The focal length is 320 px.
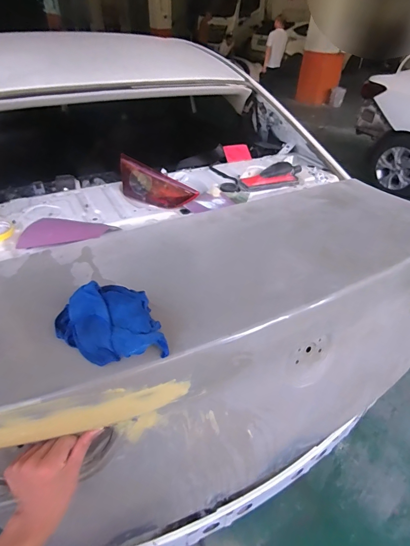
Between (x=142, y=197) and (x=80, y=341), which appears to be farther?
(x=142, y=197)

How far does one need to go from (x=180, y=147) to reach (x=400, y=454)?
2131 millimetres

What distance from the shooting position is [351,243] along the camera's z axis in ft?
2.22

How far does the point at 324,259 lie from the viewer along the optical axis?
0.62 metres

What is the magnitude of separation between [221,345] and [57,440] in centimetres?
26.5

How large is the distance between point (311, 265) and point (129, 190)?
0.64m

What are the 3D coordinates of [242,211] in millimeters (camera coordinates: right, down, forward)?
(94, -155, 815)

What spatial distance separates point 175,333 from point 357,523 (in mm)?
1244

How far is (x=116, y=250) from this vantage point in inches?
26.35

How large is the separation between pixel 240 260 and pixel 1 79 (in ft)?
3.79

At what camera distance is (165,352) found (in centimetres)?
43.0

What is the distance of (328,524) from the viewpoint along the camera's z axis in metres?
1.20

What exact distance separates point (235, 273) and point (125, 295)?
0.21 meters

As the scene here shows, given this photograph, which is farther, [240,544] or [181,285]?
[240,544]

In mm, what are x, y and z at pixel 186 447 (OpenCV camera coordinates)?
(-31, 287, 530)

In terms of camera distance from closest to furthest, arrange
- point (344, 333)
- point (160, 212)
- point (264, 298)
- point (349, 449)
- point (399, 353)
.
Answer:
point (264, 298), point (344, 333), point (399, 353), point (160, 212), point (349, 449)

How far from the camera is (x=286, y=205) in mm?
836

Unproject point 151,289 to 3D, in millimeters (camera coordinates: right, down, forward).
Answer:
(-91, 29, 548)

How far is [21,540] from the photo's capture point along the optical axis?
0.39 m

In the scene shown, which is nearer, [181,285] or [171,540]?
[181,285]

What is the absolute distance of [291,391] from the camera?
0.59 metres

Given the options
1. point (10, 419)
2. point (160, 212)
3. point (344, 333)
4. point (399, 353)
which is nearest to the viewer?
point (10, 419)

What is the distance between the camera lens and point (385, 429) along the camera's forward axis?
1.55 metres
